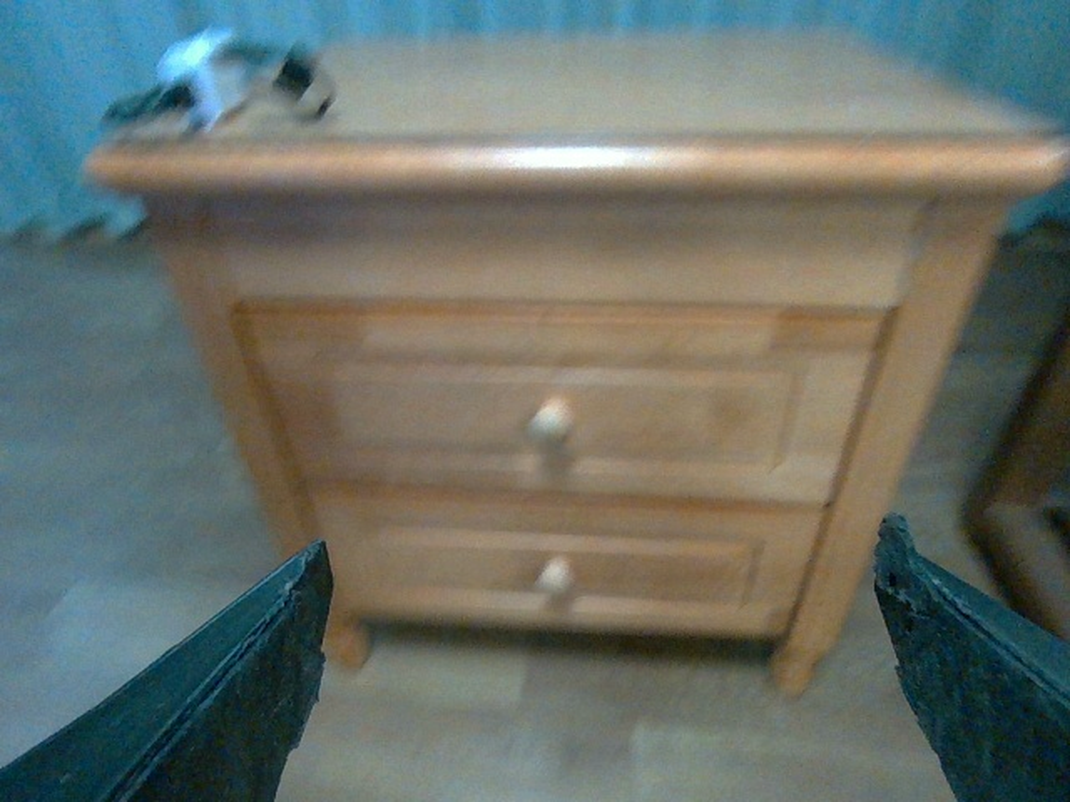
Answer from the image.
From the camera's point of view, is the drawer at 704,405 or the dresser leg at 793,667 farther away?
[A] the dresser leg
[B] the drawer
A
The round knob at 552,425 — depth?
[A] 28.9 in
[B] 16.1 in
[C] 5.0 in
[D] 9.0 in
B
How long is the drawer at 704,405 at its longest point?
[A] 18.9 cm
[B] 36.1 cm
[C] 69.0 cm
B
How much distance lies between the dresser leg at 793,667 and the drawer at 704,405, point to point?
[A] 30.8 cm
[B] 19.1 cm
A
